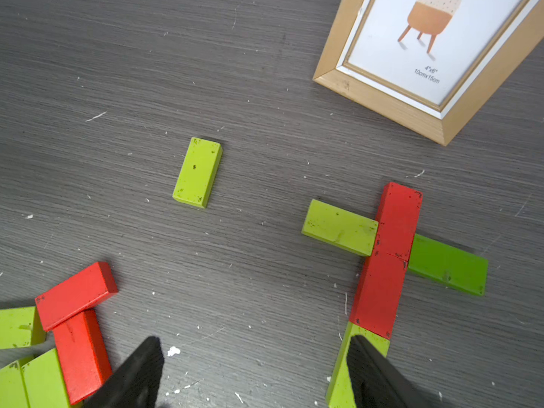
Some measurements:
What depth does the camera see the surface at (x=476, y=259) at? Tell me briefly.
Its depth is about 21.0 centimeters.
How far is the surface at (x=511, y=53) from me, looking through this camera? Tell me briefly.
The surface at (x=511, y=53) sits about 19.2 centimeters away.
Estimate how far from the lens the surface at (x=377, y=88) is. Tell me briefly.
Approximately 24.3 centimeters.
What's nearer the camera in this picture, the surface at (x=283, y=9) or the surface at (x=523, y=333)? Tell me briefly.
The surface at (x=523, y=333), by the look of it.
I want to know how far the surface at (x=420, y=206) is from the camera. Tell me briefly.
22.1 centimeters, roughly.
